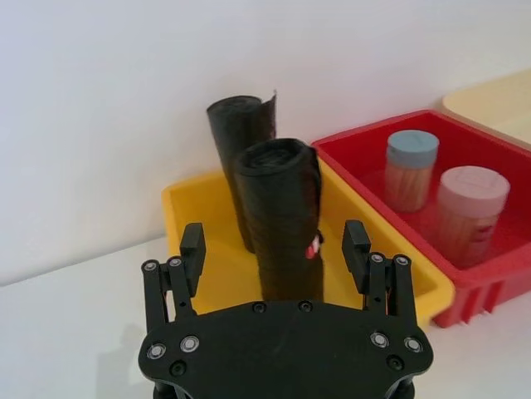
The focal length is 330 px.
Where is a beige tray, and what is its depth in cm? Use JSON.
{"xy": [496, 105], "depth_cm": 48.8}
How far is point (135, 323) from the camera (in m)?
0.296
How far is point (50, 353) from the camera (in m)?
0.277
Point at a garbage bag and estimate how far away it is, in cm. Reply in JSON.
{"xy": [277, 170], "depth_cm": 17.6}
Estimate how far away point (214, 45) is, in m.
0.324
